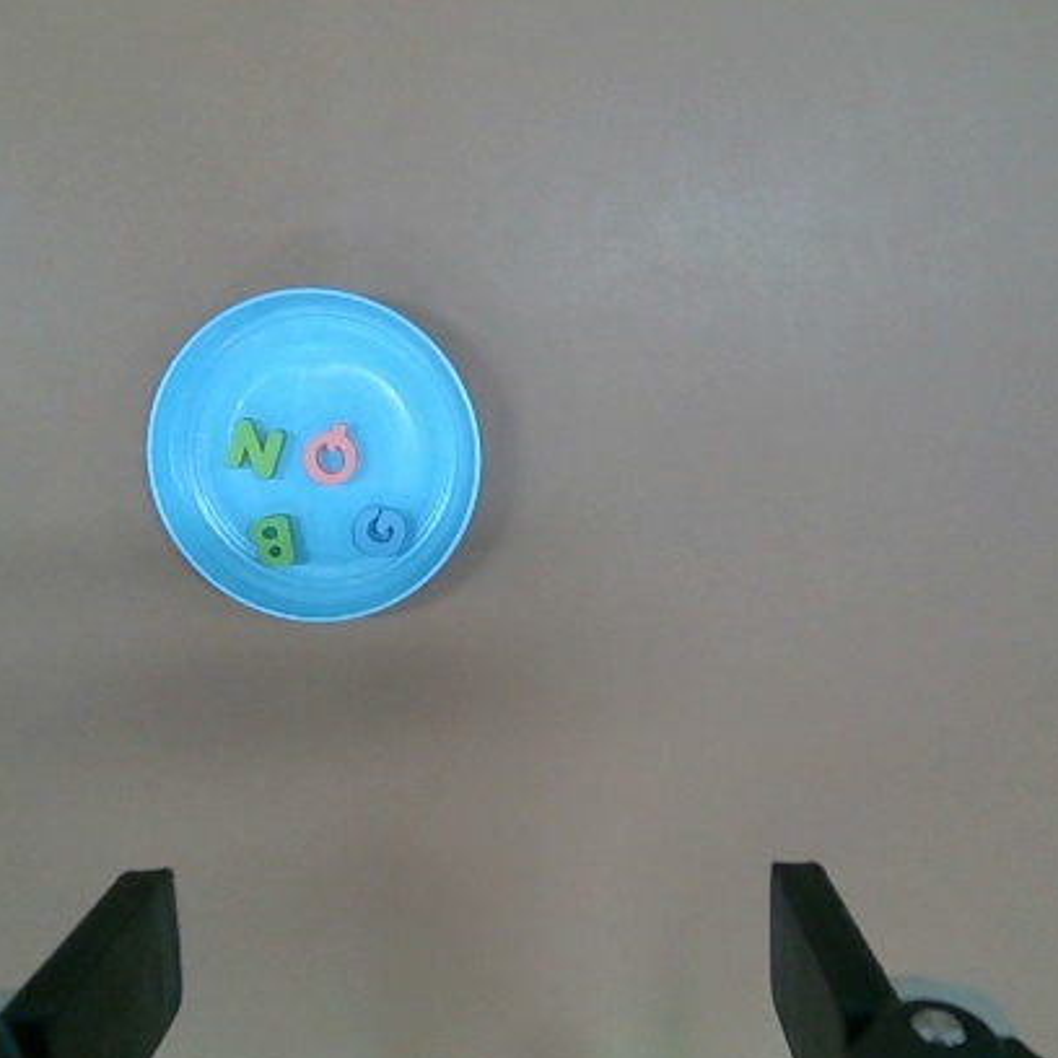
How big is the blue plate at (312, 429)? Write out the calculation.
Actual size ≈ 19.8 cm
Opposite edges: (195, 335), (434, 574)
Apparent size = √((434 − 195)² + (574 − 335)²) = 338 px
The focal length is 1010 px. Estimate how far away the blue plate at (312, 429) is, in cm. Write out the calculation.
Distance from the camera = focal length × actual size / apparent size = 1010 × 19.8 / 338 = 59.2 cm
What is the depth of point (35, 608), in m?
0.635
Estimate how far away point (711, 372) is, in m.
0.609
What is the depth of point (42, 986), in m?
0.116
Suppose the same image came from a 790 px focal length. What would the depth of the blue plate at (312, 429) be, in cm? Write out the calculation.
Distance from the camera = focal length × actual size / apparent size = 790 × 19.8 / 338 = 46.3 cm
